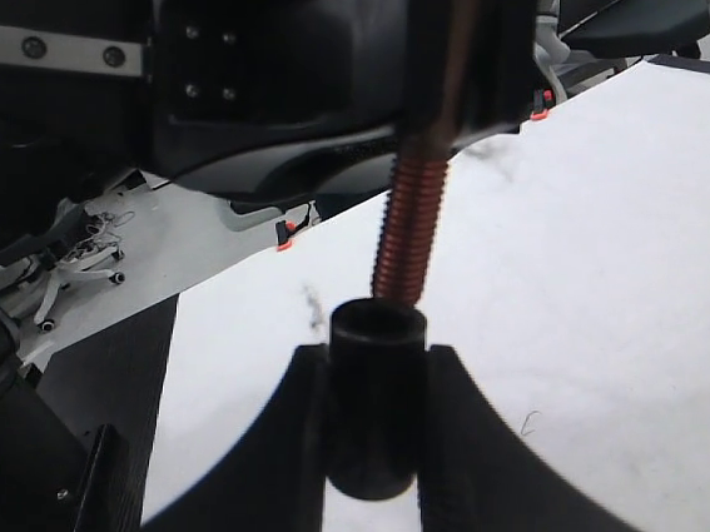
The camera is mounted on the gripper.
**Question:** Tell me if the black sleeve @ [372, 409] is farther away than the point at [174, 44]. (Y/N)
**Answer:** N

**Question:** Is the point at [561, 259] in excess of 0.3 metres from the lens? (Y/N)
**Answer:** Y

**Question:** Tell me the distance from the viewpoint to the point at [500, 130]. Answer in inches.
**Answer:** 3.8

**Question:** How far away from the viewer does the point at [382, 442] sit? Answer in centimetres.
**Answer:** 10.6

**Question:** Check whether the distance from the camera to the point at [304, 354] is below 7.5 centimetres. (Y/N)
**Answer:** N

